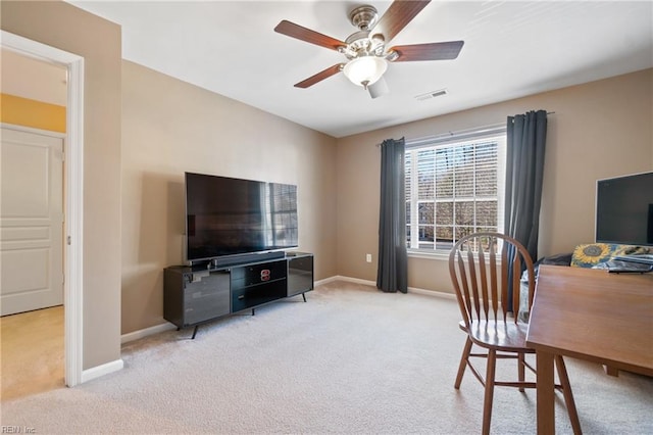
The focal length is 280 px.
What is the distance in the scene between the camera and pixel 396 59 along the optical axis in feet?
6.45

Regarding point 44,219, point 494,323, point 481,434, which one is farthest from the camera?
point 44,219

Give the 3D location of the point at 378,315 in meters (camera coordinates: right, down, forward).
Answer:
(0.57, 1.08, 3.10)

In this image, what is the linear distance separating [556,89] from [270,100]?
10.3 feet

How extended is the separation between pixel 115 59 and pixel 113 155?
686 millimetres

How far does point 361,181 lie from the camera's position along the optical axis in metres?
4.55

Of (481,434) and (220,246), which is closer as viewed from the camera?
(481,434)

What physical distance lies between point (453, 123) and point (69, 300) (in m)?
4.22

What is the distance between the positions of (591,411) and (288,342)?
6.59ft

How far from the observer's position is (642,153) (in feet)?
8.54

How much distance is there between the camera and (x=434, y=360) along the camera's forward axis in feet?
6.90

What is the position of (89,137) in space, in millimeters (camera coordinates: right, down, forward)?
(-1578, -533, 1857)

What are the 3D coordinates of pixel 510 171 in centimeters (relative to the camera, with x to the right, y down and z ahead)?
(210, -53, 318)

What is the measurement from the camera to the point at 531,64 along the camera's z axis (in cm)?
253

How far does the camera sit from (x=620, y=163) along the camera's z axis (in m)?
2.69

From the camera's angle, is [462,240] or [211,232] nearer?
[462,240]

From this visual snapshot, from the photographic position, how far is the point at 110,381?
1.84 m

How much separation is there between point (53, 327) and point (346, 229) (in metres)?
3.72

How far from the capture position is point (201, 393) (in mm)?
1727

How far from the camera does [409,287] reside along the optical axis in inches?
159

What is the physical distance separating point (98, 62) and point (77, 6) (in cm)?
35

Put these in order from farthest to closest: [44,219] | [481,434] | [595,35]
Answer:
1. [44,219]
2. [595,35]
3. [481,434]

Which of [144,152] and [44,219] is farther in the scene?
[44,219]
